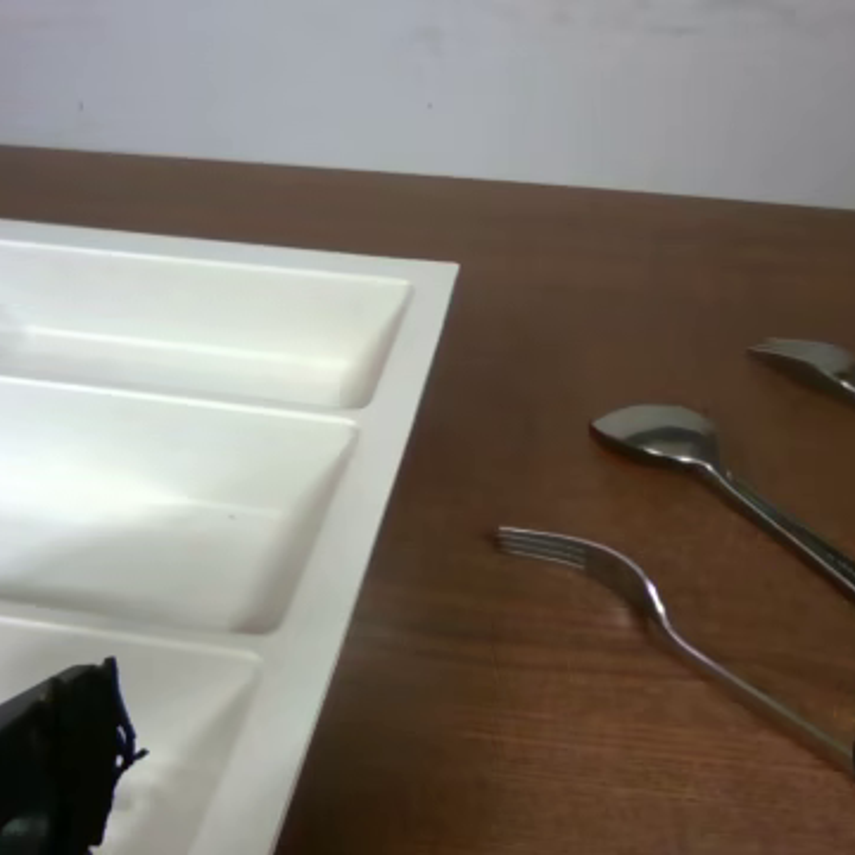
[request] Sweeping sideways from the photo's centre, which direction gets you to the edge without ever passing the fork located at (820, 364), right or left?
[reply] left
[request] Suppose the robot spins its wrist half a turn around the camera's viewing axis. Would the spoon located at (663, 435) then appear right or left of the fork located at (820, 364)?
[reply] right
